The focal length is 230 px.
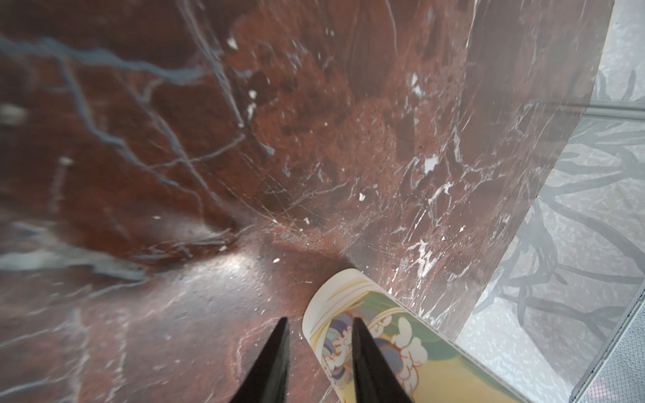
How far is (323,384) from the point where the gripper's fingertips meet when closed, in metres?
0.161

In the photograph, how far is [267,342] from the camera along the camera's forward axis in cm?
7.9

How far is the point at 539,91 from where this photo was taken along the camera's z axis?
0.285 meters

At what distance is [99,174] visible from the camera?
0.222 feet

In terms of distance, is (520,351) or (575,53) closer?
(575,53)

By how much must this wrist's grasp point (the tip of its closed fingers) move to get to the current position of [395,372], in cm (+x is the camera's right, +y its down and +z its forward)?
(3.6, 2.7, 1.4)

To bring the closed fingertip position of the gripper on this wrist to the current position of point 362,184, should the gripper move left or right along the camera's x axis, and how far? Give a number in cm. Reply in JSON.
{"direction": "right", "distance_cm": 2.6}

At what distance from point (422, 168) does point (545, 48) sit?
22.0 cm

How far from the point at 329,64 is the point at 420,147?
99mm

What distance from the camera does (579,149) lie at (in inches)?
22.76

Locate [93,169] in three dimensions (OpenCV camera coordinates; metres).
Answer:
(-0.067, -0.009, 0.066)

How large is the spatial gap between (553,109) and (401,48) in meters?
0.411

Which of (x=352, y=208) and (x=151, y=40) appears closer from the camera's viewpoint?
(x=151, y=40)

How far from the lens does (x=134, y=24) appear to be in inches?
2.41

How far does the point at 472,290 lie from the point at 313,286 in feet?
1.651

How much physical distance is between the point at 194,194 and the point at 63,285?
4.6 cm

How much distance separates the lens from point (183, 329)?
10.3 centimetres

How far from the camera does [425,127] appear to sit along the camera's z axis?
0.530 feet

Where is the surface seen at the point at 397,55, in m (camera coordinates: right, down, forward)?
(0.042, -0.073, 0.122)

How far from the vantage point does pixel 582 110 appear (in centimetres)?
50.9

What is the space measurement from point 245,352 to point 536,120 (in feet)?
1.460

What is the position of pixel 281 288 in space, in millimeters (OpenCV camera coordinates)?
(-23, 48, 132)

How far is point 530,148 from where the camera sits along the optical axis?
0.359 meters

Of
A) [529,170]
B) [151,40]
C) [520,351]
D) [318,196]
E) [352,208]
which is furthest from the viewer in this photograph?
[520,351]

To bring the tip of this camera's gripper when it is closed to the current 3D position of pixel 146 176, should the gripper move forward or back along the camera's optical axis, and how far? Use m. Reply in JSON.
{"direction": "back", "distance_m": 0.021}

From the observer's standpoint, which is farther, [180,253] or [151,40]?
[180,253]

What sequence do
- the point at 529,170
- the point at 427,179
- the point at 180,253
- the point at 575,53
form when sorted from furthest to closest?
the point at 529,170
the point at 575,53
the point at 427,179
the point at 180,253
